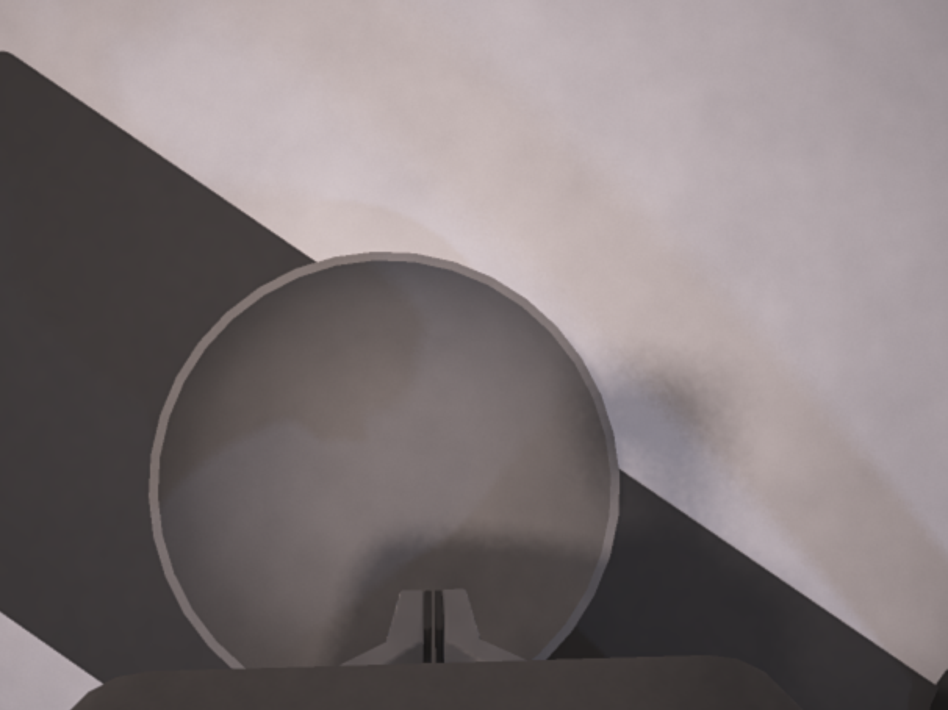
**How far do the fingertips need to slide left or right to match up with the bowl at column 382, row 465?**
Left by 2.1 centimetres

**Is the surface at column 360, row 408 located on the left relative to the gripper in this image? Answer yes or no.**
Yes

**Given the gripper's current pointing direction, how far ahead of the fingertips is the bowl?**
Approx. 7.1 centimetres

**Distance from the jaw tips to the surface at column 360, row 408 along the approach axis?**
Approx. 7.3 centimetres

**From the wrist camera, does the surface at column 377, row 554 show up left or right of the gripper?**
Left

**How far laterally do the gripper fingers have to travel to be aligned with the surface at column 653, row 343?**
Right by 9.8 centimetres

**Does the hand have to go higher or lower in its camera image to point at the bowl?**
Up

